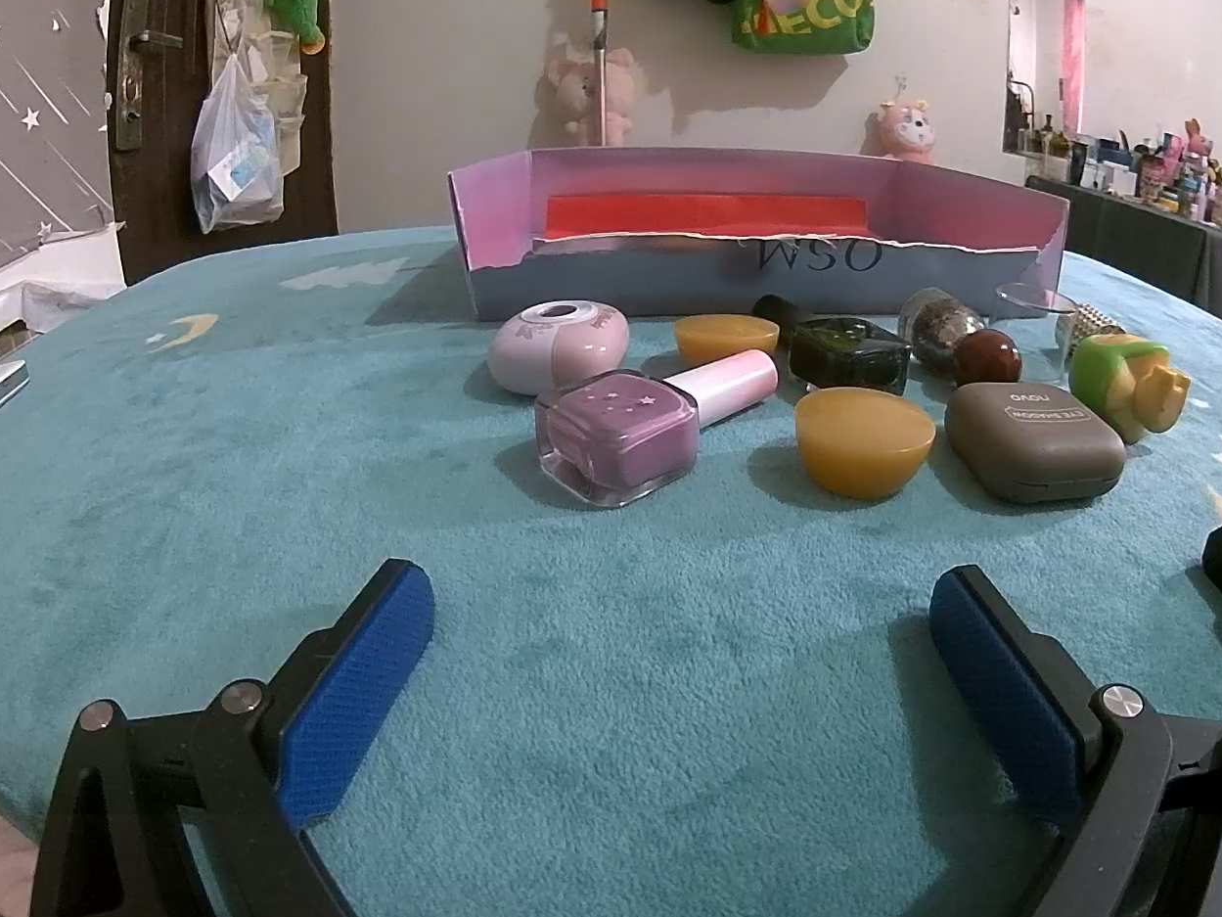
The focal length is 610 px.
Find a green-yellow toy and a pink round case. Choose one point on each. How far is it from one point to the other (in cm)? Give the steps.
Green-yellow toy: pixel (1123, 384), depth ≈ 16.0 cm
Pink round case: pixel (559, 343), depth ≈ 19.1 cm
Difference across the image ≈ 18.5 cm
Depth difference = 19.1 - 16.0 = 3.1 cm
Straight-line distance = √(difference across the image² + depth difference²) = √(18.5² + 3.1²) = 18.8 cm
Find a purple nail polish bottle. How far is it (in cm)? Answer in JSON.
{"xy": [620, 423], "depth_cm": 14.2}
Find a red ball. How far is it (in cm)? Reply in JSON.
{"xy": [988, 357], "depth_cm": 19.0}
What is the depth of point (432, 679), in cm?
9.3
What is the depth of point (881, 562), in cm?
12.4
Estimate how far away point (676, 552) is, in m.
0.128
